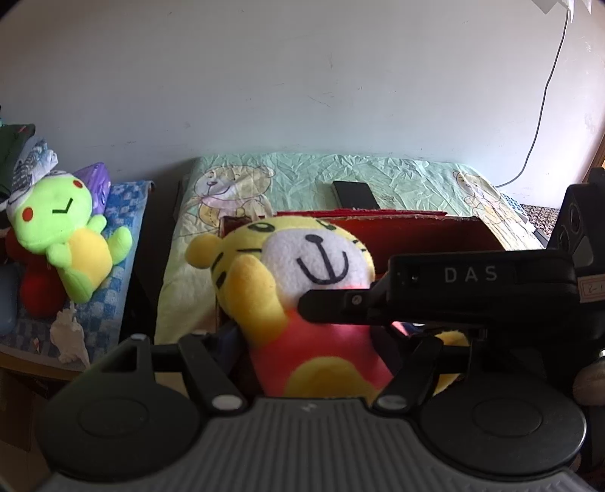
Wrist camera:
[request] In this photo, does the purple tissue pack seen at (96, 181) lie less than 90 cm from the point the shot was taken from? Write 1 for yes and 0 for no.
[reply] 1
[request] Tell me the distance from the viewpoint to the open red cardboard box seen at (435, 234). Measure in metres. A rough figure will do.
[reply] The estimated depth of the open red cardboard box seen at (435, 234) from the camera is 0.29 m.
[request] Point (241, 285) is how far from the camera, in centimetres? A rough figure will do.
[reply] Point (241, 285) lies at roughly 12 cm from the camera.
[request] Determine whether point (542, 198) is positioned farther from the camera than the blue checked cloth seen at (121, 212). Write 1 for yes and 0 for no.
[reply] 1
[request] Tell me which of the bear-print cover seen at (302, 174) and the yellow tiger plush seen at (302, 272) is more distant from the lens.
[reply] Ranking the bear-print cover seen at (302, 174) and the yellow tiger plush seen at (302, 272) by depth, the farther comes out as the bear-print cover.
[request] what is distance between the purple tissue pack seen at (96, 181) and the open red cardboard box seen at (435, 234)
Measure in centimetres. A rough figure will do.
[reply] The real-world distance between the purple tissue pack seen at (96, 181) and the open red cardboard box seen at (435, 234) is approximately 53 cm.
